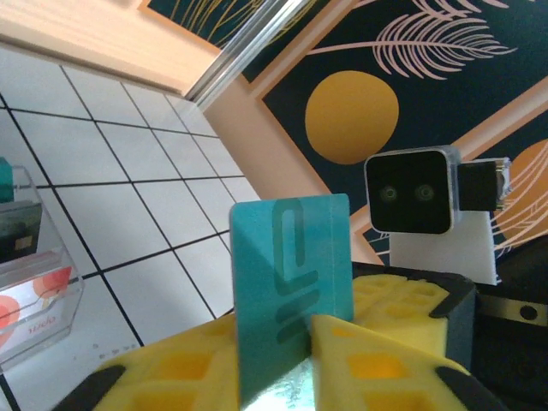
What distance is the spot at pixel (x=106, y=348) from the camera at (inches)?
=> ~10.9 in
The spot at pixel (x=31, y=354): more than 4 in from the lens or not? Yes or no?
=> Yes
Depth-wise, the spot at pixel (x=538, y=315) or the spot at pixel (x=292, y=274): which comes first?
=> The spot at pixel (x=292, y=274)
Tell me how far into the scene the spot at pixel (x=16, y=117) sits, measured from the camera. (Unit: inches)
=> ~13.7 in
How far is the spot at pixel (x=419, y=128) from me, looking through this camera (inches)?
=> ~23.9 in
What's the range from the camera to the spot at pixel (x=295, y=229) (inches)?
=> ~3.5 in
